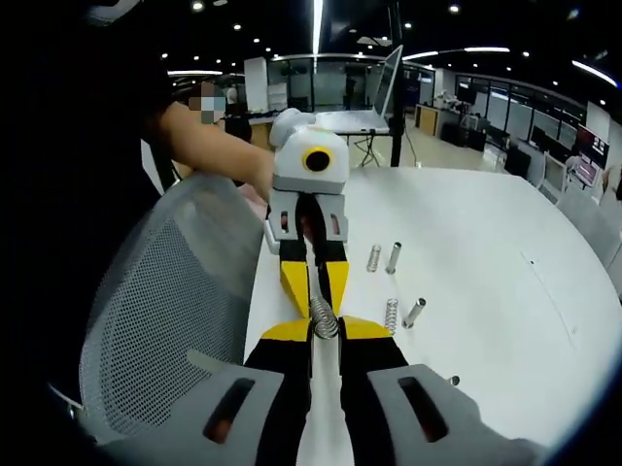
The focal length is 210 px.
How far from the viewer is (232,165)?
0.865 feet

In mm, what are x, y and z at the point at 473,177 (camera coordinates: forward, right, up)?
(615, 598, 205)

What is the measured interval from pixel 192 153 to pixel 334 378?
1.191 feet

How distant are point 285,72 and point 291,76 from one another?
21.3 centimetres

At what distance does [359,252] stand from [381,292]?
88 mm

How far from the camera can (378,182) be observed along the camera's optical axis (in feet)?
1.858

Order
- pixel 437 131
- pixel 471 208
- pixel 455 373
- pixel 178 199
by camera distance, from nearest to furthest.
pixel 455 373 < pixel 178 199 < pixel 471 208 < pixel 437 131

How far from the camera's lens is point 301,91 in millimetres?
4689

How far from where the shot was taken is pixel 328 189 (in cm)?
20.7

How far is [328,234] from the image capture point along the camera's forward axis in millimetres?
192

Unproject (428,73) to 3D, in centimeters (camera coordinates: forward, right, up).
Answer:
(396.9, 310.3, 447.6)

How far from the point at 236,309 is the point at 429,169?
2.372ft

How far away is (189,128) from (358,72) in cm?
583.7

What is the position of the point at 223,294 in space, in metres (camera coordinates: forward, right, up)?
(0.265, -0.139, -0.094)

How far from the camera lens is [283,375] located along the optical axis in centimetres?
5.5

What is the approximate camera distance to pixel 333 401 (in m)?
0.167

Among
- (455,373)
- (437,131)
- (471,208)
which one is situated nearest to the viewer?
(455,373)

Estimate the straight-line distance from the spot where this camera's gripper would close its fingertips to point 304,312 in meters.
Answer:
0.027

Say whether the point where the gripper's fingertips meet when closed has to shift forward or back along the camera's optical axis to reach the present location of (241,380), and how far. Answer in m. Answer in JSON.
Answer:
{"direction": "back", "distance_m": 0.076}

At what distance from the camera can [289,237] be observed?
0.182 meters

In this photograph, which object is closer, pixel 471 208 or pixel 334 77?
pixel 471 208

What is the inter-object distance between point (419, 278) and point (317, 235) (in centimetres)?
19.6

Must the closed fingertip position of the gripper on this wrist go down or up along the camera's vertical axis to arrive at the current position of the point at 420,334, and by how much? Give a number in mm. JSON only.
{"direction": "down", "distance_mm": 76}

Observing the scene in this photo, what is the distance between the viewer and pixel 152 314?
0.157 metres

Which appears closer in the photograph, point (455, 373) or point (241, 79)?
point (455, 373)

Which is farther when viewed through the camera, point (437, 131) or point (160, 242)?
point (437, 131)

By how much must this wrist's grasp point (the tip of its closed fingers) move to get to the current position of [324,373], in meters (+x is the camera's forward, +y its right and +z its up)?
(0.071, 0.002, -0.104)
